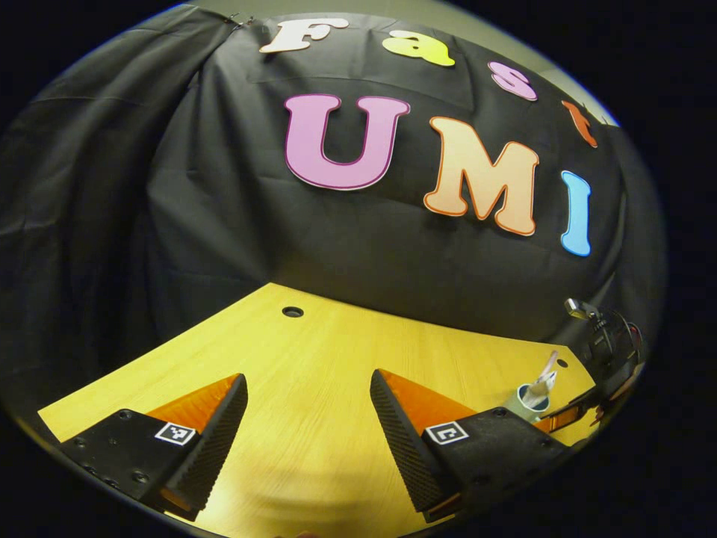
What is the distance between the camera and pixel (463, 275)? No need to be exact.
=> 0.59 meters
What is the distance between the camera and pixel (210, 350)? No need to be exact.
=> 0.32 meters
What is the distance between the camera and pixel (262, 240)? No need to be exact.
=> 0.60 meters
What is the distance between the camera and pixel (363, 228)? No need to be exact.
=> 0.57 meters
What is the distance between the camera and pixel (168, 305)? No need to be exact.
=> 0.61 meters
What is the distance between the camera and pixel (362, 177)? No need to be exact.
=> 0.52 meters
